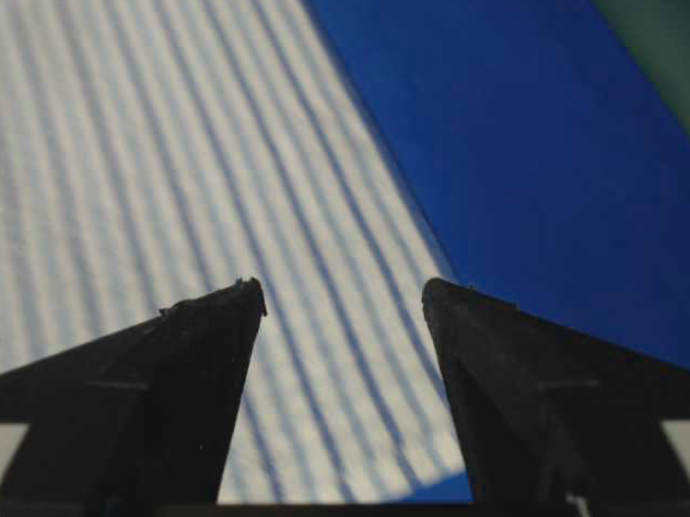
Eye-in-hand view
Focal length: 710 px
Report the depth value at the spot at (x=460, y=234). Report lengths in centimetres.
36.1
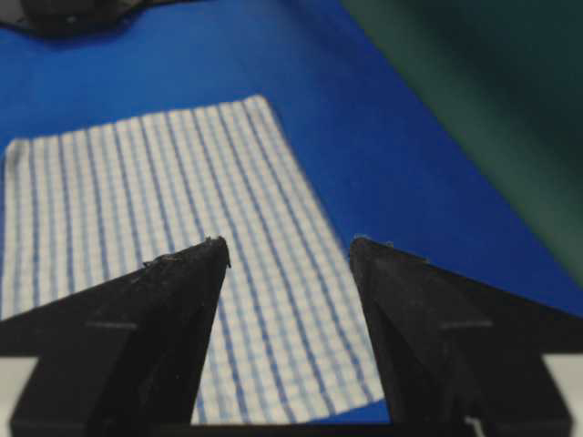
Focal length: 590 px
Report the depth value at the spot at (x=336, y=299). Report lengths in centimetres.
45.7
